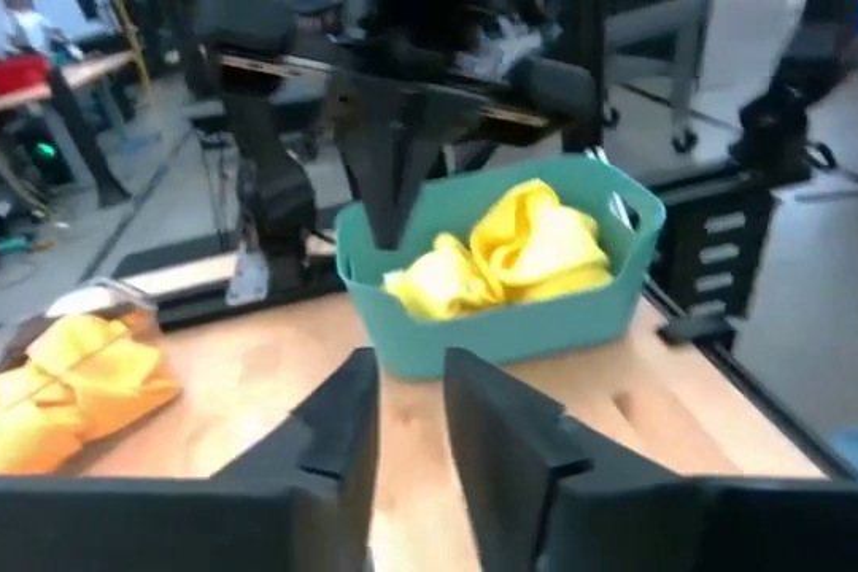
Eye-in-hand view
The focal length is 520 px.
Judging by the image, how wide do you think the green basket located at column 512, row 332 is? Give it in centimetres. My estimate is 24.6 cm.
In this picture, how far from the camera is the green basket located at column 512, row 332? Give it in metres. That's 0.431 m.
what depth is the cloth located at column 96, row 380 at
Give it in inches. The depth is 18.8 in.
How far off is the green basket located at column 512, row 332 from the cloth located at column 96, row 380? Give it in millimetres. About 380 mm.
